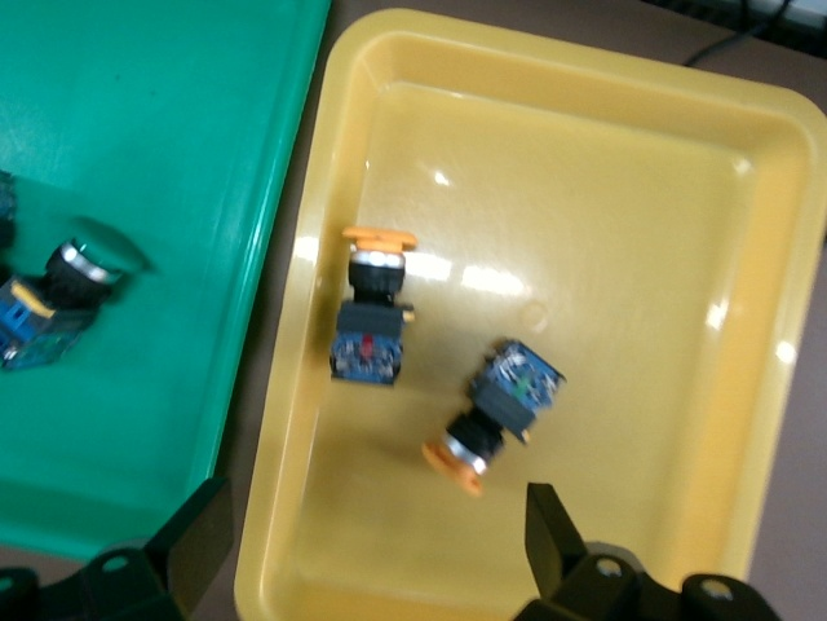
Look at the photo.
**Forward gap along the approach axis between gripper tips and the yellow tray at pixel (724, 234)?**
0.129 m

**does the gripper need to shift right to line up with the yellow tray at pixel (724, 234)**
yes

